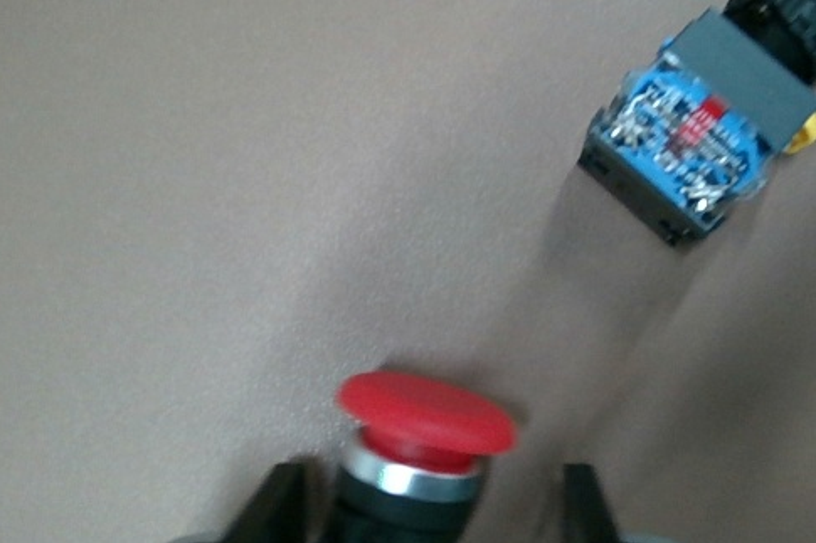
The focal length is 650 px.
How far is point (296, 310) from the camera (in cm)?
15.8
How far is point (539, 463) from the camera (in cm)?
15.4
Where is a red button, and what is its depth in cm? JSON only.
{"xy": [429, 424], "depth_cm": 12.5}
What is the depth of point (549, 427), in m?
0.15
